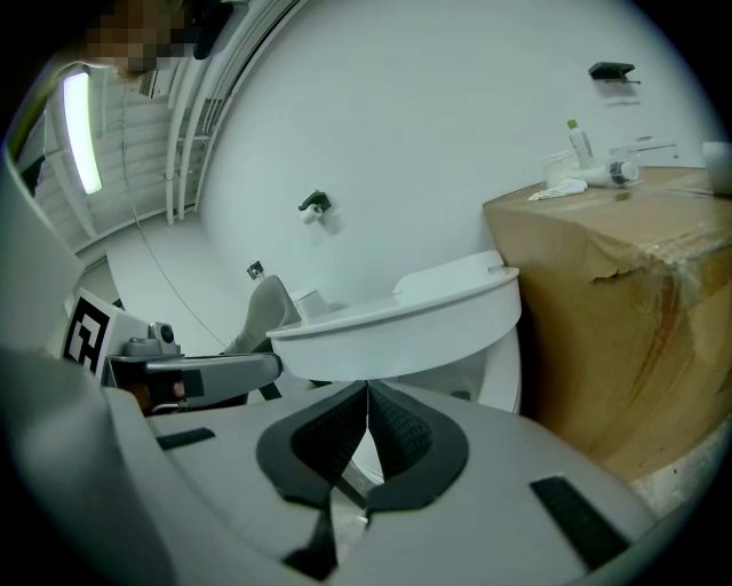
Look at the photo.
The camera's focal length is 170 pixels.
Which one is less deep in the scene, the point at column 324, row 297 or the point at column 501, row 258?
The point at column 501, row 258 is in front.
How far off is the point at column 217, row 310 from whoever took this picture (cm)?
Roughly 197.0 cm from the viewpoint.
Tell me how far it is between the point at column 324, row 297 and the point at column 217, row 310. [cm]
Looks like 188.0 cm.
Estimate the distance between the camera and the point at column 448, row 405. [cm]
I'd say 7.0 cm.
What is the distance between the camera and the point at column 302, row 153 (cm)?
About 84.0 cm from the camera.
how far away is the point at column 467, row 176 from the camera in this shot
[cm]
Somewhere near 58.8 cm.
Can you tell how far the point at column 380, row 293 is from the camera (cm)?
Approximately 108.8 cm.
